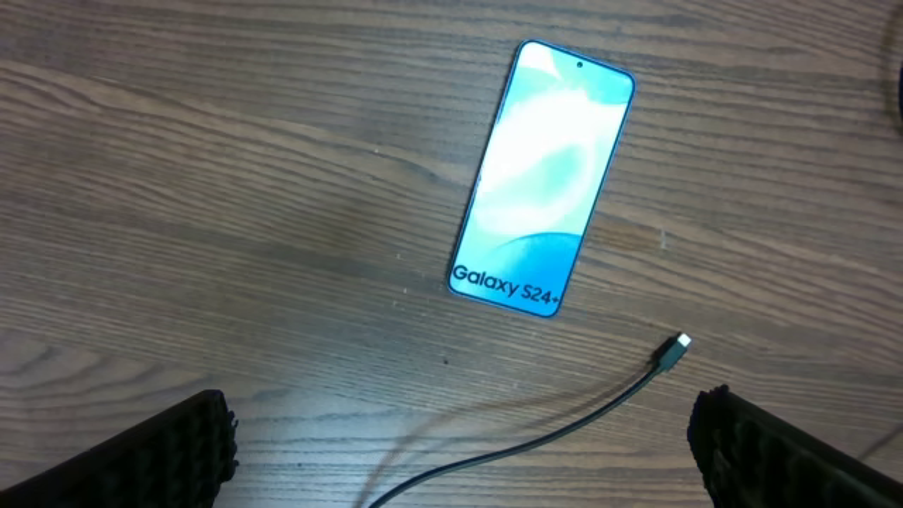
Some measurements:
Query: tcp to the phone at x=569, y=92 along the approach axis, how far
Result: 0.215 m
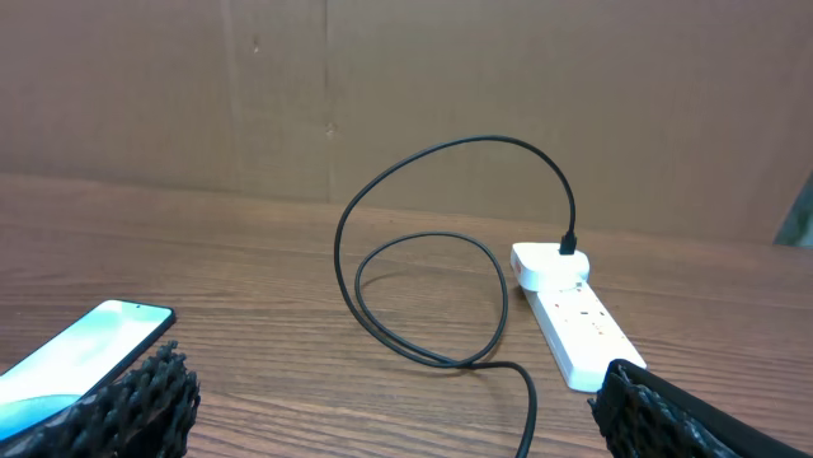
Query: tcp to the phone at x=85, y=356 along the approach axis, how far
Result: 0.178 m
